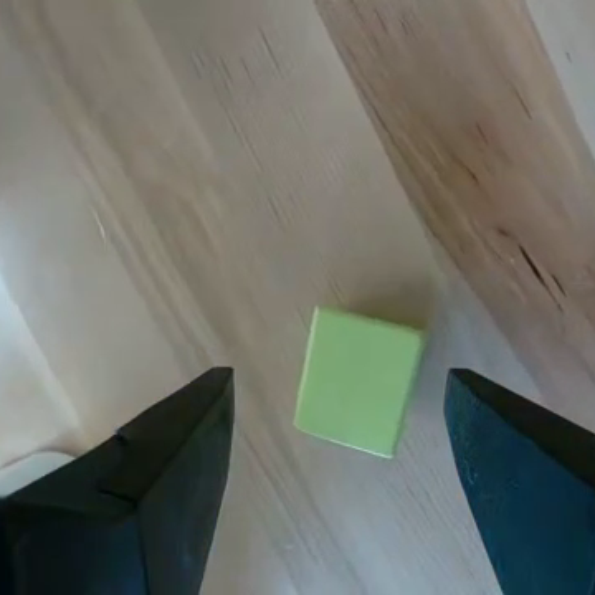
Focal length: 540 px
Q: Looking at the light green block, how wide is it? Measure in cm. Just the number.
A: 2.9
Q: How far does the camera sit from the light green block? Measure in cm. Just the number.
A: 14.1
